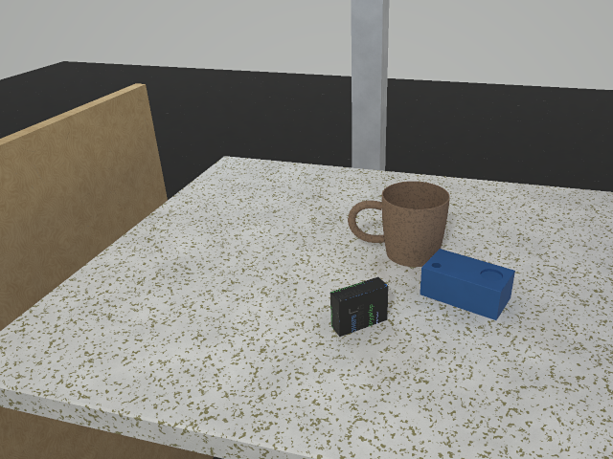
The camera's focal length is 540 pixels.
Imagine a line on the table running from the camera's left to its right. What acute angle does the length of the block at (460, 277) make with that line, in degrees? 36
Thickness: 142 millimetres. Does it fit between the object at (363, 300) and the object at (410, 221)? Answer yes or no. no
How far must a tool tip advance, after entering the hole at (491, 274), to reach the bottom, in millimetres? 3
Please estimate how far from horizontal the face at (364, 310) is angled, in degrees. 90
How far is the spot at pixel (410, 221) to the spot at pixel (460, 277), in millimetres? 91
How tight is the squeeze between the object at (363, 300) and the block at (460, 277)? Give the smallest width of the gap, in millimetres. 56
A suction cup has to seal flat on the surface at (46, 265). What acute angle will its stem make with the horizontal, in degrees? 0
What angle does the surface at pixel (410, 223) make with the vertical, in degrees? 2
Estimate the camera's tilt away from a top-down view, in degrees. 61
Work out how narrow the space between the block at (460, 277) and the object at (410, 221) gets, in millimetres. 18
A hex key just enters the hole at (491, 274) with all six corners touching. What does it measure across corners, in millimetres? 23
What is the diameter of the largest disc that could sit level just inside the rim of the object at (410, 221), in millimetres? 77
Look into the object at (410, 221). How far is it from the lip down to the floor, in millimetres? 79
